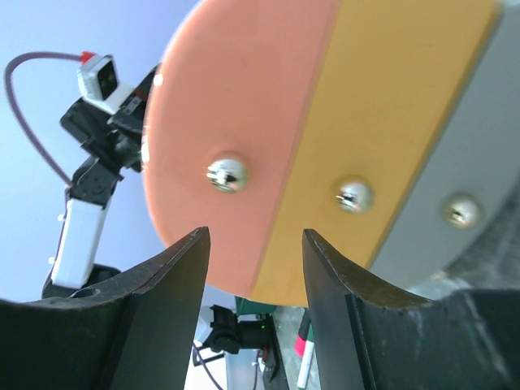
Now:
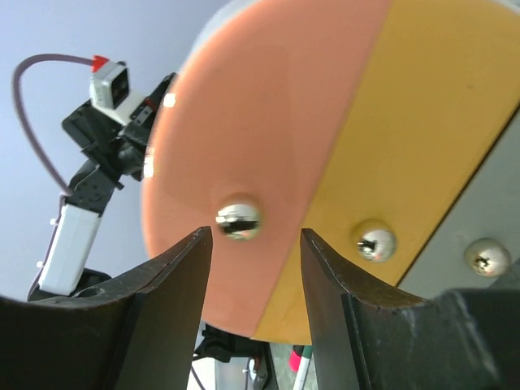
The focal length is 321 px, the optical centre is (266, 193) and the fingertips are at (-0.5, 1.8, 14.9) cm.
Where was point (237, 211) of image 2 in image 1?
[226, 167]
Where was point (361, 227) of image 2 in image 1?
[340, 182]
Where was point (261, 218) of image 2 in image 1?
[248, 173]
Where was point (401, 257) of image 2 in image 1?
[380, 210]
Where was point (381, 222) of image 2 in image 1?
[358, 177]
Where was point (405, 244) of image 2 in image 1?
[383, 198]
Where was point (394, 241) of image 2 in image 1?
[371, 194]
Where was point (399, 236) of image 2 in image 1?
[376, 189]
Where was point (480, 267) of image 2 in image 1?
[456, 220]
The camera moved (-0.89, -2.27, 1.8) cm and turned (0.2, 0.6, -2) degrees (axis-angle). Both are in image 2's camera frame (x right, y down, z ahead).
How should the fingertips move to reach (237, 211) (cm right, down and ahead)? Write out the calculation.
In image 1: (226, 167)
Lens distortion: small
Corrected for the turn = (226, 167) rotated by (-0.2, -0.6, 2) degrees = (224, 167)
Disparity in y = 167 - 211 = -44 px
Pixels from centre = 167 - 193 = -26 px
Depth = (focal length * move down - pixels from centre * move ahead) / disparity = (321 * (-2.27) - (-26) * 1.8) / (-44) = (-728.67 - (-46.8)) / (-44) = -681.87 / (-44) = 15.5 cm
Right of the camera = (x - centre x) * depth / focal length = (237 - 266) * 15.5 / 321 = -1.4 cm
Down from the camera = (y - centre y) * depth / focal length = (211 - 193) * 15.5 / 321 = 0.9 cm
Offset = (right, down, depth) - fingertips = (-1.4, 0.9, 15.5) - (-0.5, 1.8, 14.9) = (-0.9, -0.9, 0.6) cm
Between the fingers? maybe
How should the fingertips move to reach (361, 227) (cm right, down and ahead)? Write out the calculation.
In image 1: (340, 182)
Lens distortion: small
Corrected for the turn = (340, 182) rotated by (-0.2, -0.6, 2) degrees = (337, 186)
Disparity in y = 186 - 227 = -41 px
Pixels from centre = 186 - 193 = -7 px
Depth = (focal length * move down - pixels from centre * move ahead) / disparity = (321 * (-2.27) - (-7) * 1.8) / (-41) = (-728.67 - (-12.6)) / (-41) = -716.07 / (-41) = 17.5 cm
Right of the camera = (x - centre x) * depth / focal length = (361 - 266) * 17.5 / 321 = 5.2 cm
Down from the camera = (y - centre y) * depth / focal length = (227 - 193) * 17.5 / 321 = 1.9 cm
Offset = (right, down, depth) - fingertips = (5.2, 1.9, 17.5) - (-0.5, 1.8, 14.9) = (5.7, 0.1, 2.6) cm
Between the fingers? no
